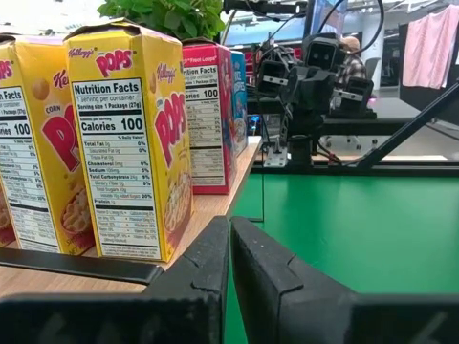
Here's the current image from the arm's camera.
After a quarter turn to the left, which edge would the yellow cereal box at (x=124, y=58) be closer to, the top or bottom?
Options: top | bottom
bottom
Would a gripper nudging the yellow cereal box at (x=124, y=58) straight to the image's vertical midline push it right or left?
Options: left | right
right
